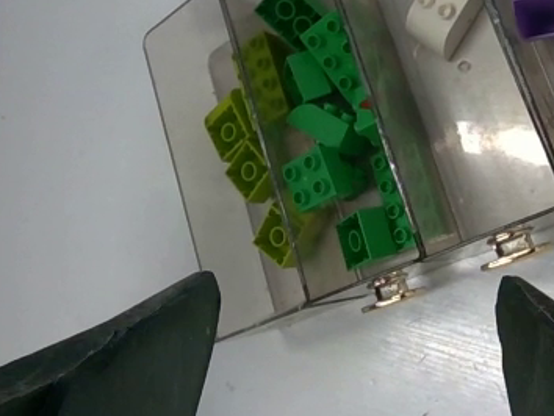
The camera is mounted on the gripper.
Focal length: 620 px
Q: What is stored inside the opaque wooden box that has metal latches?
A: The box is clear plastic, not opaque wood.
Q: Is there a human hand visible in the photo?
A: No, there is not.
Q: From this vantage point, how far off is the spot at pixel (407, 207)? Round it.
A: 0.32 metres
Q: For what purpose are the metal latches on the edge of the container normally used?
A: Fastening the container closed.
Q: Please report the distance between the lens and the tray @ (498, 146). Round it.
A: 0.35 metres
